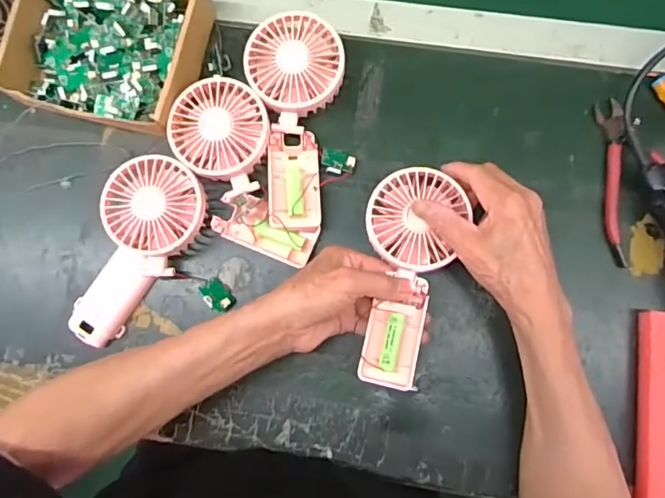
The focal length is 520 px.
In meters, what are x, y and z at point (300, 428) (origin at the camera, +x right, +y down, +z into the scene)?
(-0.028, 0.159, 0.463)

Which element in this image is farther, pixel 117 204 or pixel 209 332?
pixel 117 204

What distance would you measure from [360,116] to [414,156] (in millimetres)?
64

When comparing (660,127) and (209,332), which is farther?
(660,127)

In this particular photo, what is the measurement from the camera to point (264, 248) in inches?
18.57

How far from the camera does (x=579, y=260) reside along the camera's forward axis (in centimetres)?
46.8

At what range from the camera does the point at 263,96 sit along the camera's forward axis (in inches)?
18.20

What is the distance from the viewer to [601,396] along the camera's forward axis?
0.457m

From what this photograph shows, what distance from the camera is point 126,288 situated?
46.8cm

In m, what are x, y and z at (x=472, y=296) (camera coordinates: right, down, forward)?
(0.126, 0.042, 0.468)

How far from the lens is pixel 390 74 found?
0.497 meters

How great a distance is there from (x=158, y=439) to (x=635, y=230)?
18.35 inches

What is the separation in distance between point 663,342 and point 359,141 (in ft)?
1.027

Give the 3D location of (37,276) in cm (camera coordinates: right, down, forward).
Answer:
(-27.4, 2.6, 48.8)

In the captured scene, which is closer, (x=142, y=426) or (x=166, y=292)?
(x=142, y=426)

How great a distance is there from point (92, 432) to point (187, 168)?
221 millimetres

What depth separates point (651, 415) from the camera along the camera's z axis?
0.432 meters

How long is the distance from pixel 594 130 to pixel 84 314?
19.42 inches

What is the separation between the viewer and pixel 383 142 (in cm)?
49.6

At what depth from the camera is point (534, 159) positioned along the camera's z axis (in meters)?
0.481

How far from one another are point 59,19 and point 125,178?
0.180 m
